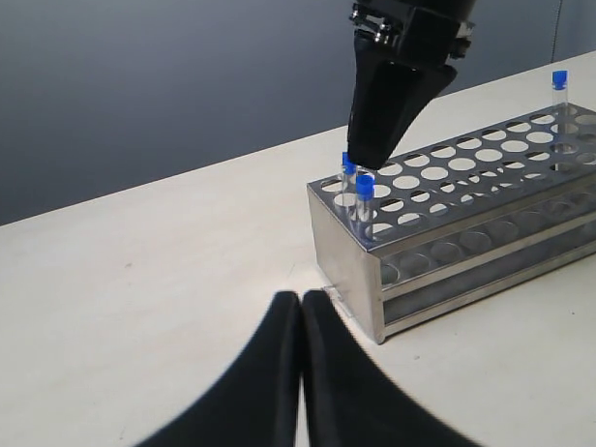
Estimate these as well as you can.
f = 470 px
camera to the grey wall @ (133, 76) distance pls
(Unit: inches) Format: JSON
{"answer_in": 35.7}
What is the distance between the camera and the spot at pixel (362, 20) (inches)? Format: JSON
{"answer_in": 10.8}
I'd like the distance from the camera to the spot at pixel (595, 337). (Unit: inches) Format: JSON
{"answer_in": 13.3}
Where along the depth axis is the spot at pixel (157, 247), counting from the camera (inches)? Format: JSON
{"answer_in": 20.8}
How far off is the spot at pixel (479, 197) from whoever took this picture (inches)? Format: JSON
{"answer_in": 14.4}
